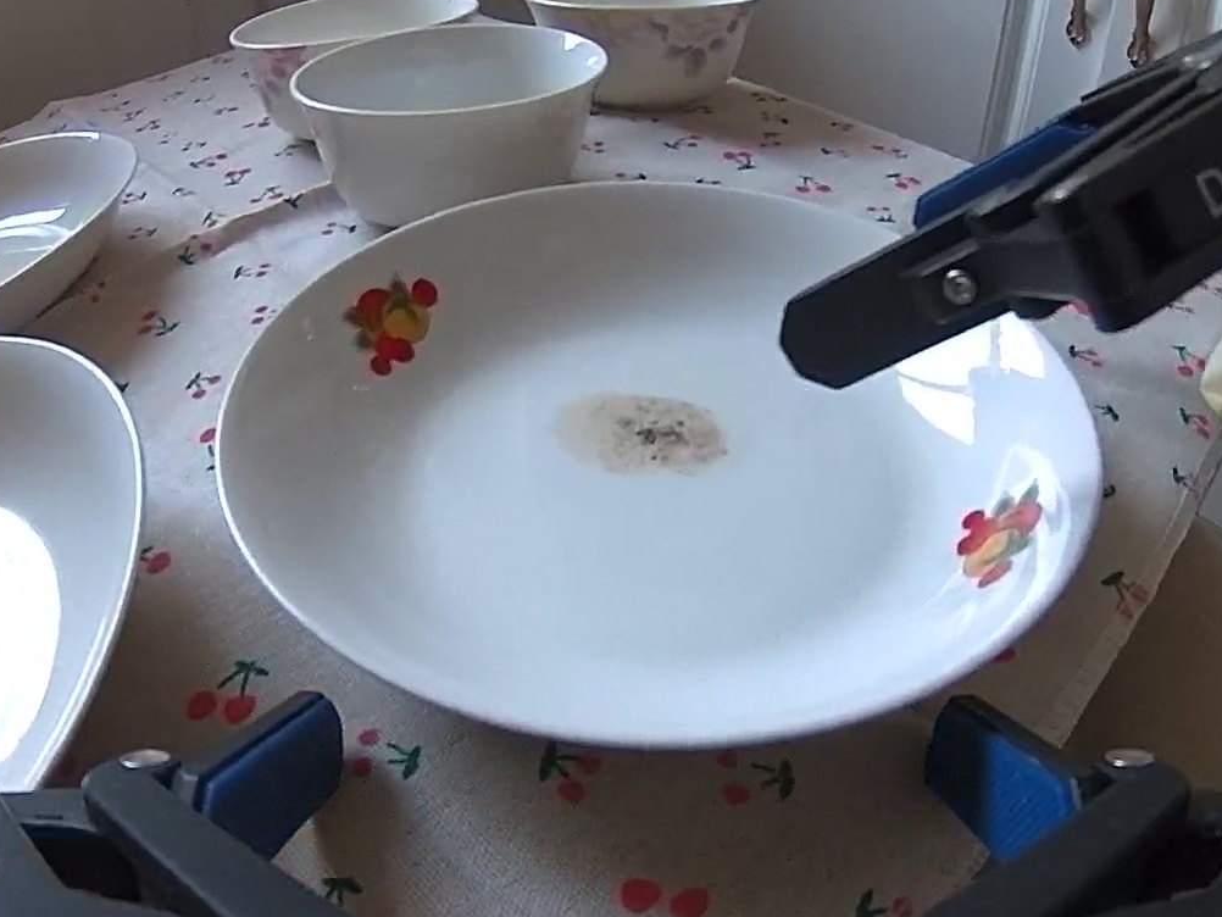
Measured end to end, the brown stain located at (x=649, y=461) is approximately 1.5 inches.
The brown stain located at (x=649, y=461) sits 7.9 inches from the camera.
